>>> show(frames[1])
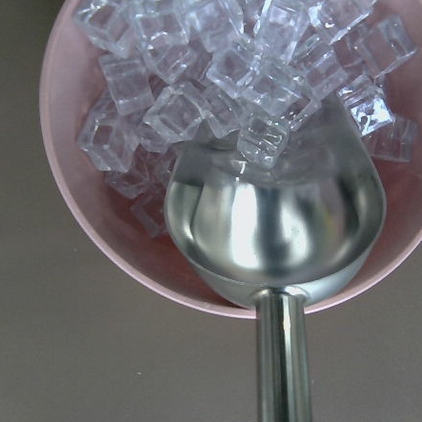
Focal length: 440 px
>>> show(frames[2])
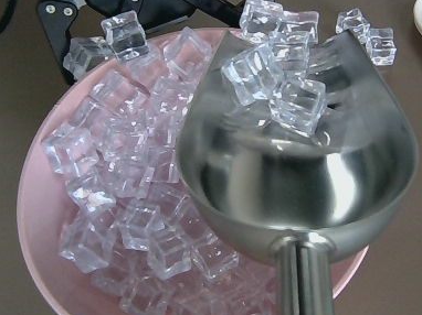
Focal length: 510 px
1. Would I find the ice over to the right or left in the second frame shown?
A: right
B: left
B
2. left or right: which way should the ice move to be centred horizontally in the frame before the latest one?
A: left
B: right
B
